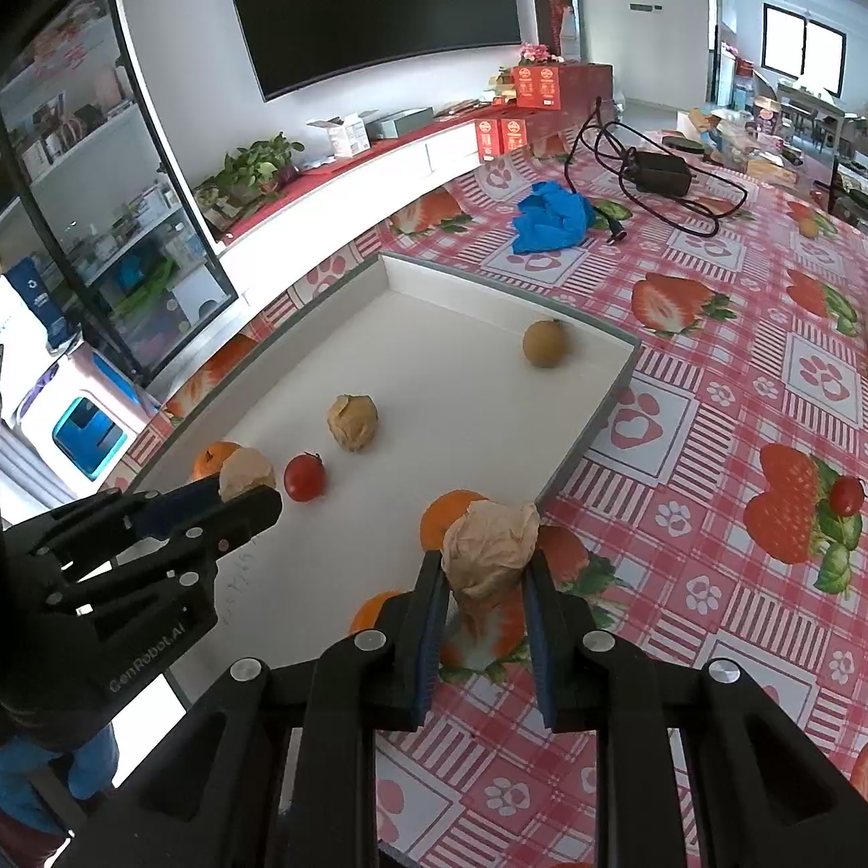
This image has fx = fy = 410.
Is a rightward move in the image the correct choice for getting from the small red fruit seen at (305, 474) to the small yellow round fruit seen at (546, 338)?
Answer:
yes
From the camera's view, which side of the small yellow round fruit seen at (546, 338) should I push, right or left, to slide it toward the small red fruit seen at (305, 474)?
Answer:
right
